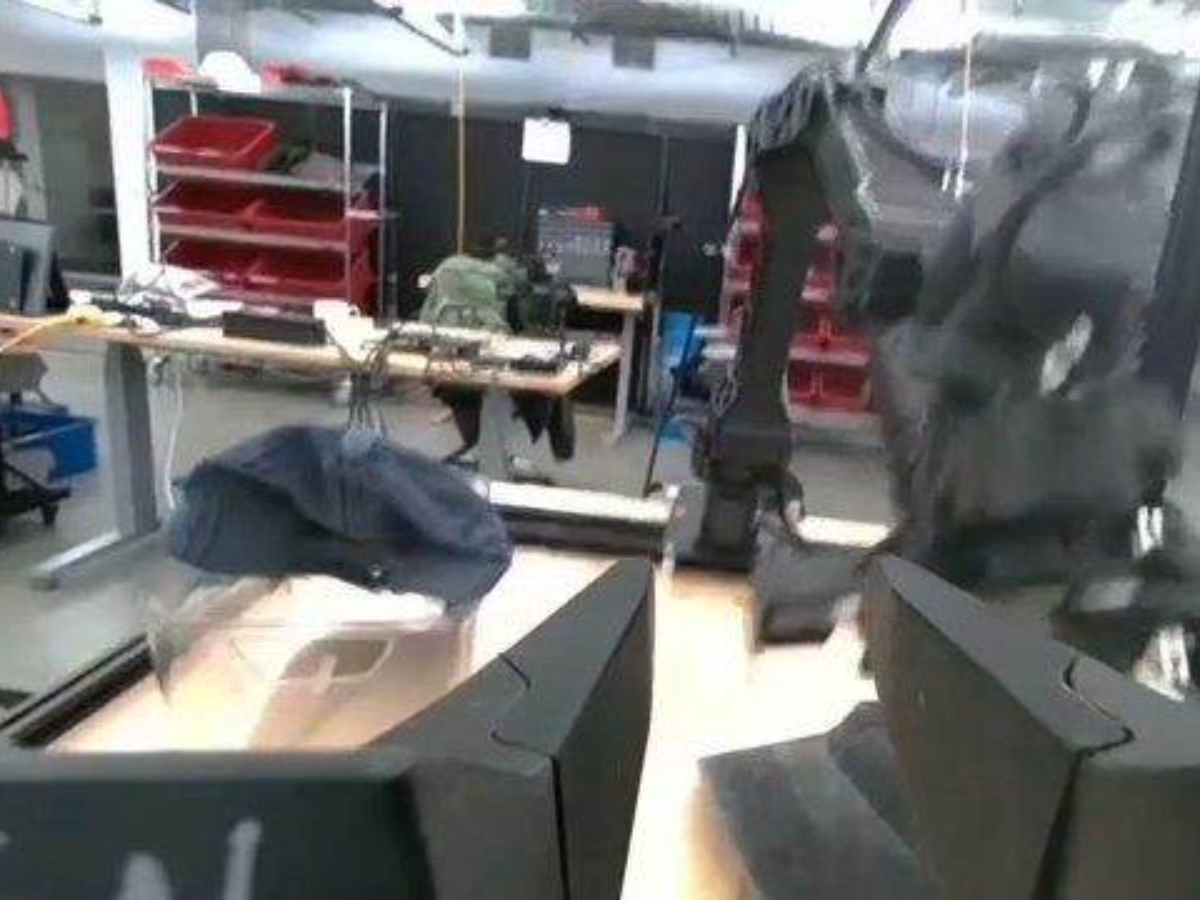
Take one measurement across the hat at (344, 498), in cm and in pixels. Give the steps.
Real span ≈ 9.2 cm
Edge pixels: (333, 576), (355, 430)
Span in pixels = √((355 − 333)² + (576 − 430)²) = 148 px
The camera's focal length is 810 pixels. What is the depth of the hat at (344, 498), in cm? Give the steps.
Distance = focal length × real span / span in pixels = 810 × 9.2 / 148 = 50.4 cm
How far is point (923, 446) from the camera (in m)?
0.314
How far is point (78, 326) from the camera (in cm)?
222.0
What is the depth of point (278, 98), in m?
4.614
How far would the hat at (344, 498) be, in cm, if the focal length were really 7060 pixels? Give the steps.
Distance = focal length × real span / span in pixels = 7060 × 9.2 / 148 = 438.9 cm
